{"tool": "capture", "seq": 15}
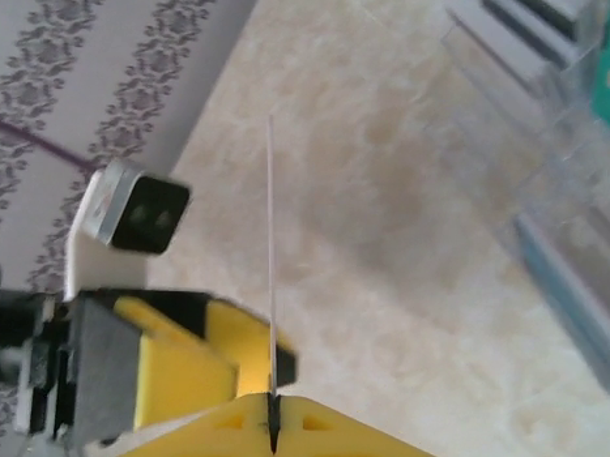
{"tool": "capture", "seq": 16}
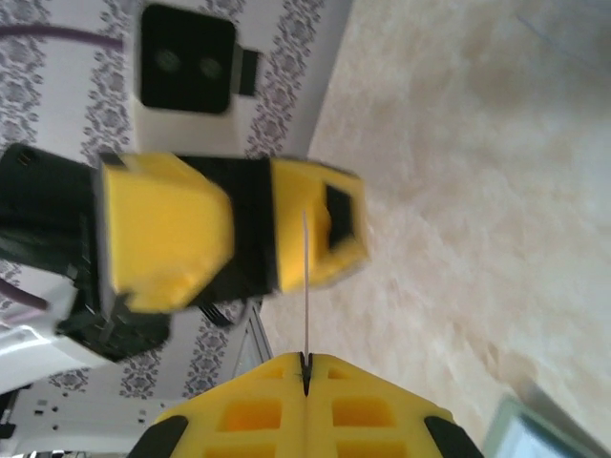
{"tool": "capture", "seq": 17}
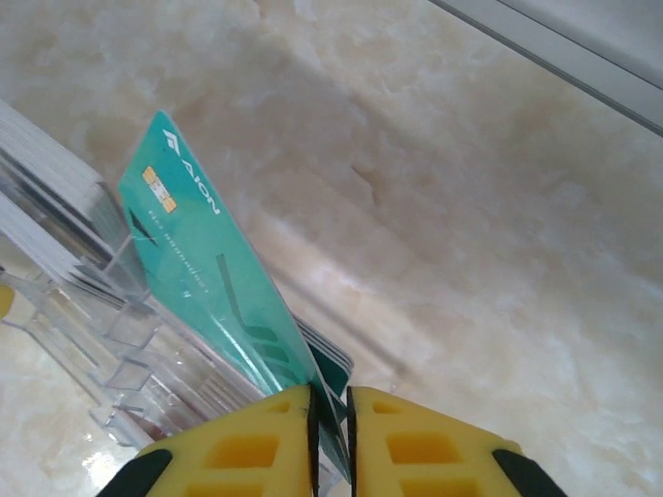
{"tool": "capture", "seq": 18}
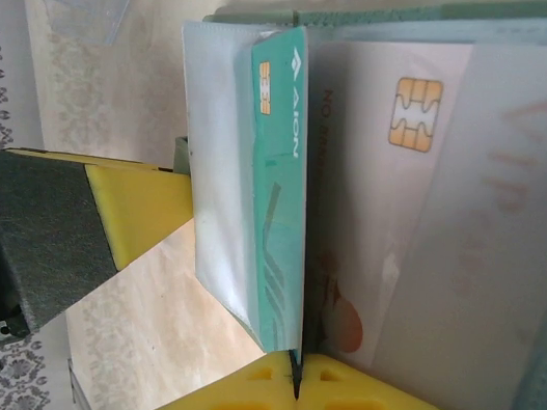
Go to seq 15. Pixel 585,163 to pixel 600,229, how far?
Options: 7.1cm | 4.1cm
4.1cm
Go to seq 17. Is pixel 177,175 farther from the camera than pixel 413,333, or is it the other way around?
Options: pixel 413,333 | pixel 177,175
pixel 413,333
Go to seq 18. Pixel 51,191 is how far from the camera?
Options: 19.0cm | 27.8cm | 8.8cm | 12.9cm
12.9cm
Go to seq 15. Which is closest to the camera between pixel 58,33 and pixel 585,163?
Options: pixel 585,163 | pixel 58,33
pixel 585,163
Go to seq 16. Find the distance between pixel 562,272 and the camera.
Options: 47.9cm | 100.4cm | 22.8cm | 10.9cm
22.8cm
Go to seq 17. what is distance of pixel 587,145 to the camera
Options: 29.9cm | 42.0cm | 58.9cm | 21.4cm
21.4cm
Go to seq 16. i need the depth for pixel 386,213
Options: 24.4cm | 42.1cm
42.1cm
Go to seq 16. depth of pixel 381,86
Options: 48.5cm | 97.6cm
48.5cm
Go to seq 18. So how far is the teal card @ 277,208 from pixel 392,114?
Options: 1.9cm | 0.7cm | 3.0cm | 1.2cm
3.0cm
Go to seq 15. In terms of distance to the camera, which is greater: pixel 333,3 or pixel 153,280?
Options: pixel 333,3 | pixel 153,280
pixel 153,280
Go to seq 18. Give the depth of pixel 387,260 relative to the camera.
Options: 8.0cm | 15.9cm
8.0cm
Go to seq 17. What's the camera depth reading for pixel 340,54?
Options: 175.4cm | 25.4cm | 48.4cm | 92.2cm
25.4cm
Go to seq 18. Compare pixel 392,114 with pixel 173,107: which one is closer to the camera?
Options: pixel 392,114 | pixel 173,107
pixel 392,114
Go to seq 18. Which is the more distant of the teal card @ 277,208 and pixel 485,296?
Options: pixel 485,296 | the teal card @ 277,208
the teal card @ 277,208
